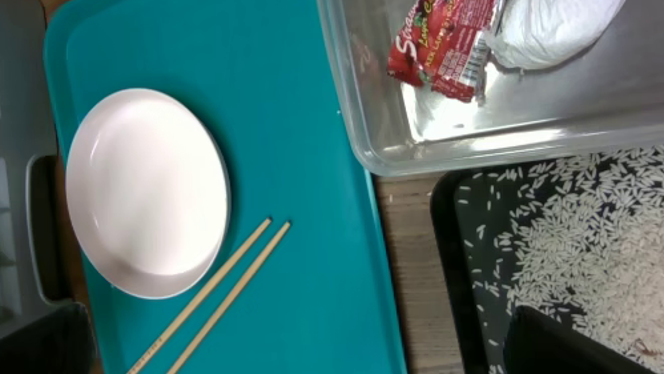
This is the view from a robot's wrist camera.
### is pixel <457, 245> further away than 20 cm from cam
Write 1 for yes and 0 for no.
1

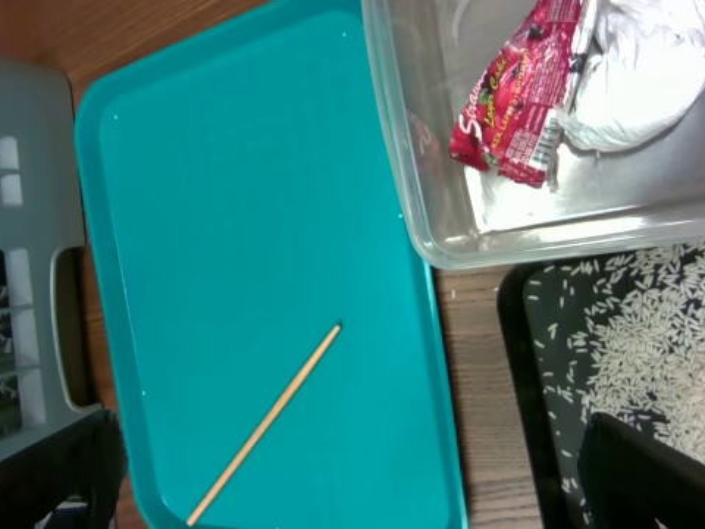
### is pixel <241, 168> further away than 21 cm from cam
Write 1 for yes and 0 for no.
1

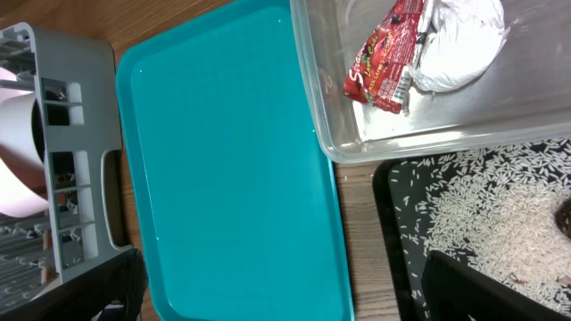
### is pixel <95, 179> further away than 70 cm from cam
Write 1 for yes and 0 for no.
0

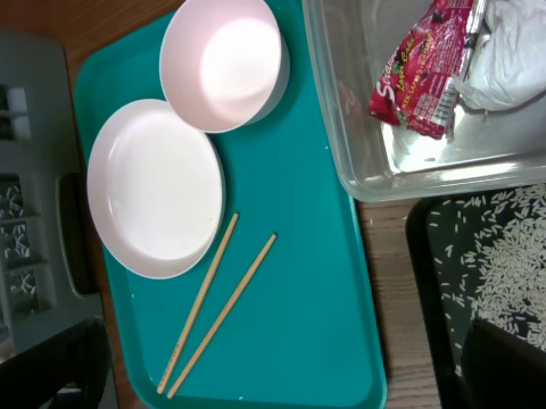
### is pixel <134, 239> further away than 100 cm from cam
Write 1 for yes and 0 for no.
0

